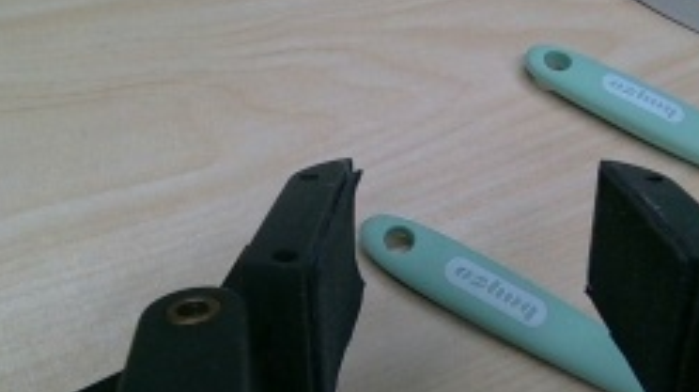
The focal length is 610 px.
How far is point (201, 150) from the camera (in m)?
0.15
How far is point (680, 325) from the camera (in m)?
0.08
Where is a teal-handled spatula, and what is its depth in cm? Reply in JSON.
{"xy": [649, 114], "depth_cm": 17.0}
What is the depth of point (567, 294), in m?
0.15
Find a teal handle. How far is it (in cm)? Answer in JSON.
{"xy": [505, 303], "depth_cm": 13.6}
